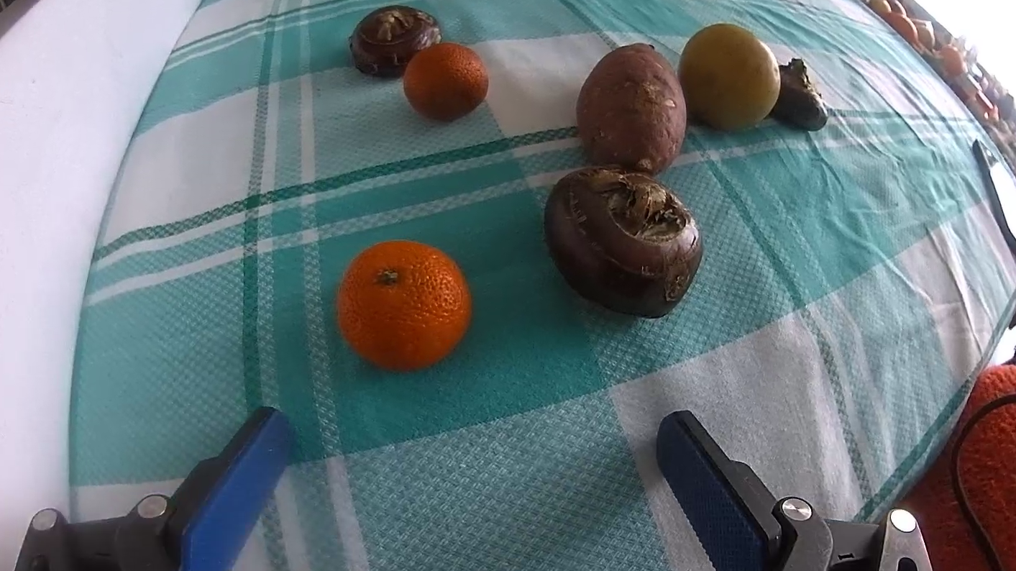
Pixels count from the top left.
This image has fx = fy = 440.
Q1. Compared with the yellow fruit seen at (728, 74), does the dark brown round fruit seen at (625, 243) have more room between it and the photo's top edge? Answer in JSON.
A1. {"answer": "yes"}

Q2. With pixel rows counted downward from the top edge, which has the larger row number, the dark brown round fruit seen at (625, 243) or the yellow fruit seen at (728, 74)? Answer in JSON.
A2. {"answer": "the dark brown round fruit"}

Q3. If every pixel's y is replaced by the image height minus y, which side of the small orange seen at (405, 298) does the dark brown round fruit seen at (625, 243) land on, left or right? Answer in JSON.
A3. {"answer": "right"}

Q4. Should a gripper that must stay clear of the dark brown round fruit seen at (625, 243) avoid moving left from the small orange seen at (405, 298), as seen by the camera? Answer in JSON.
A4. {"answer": "no"}

